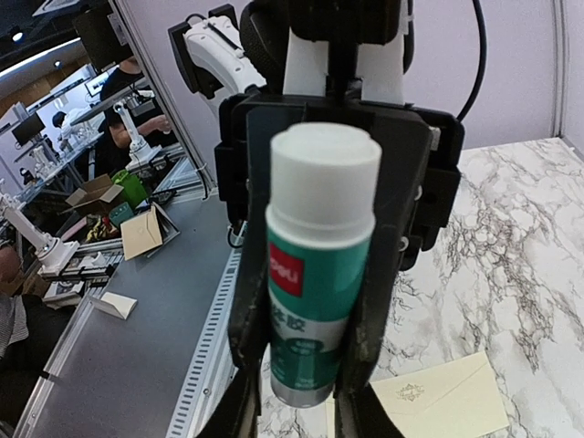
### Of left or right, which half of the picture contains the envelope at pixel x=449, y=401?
right

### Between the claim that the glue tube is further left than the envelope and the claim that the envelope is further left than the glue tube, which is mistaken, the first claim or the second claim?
the second claim

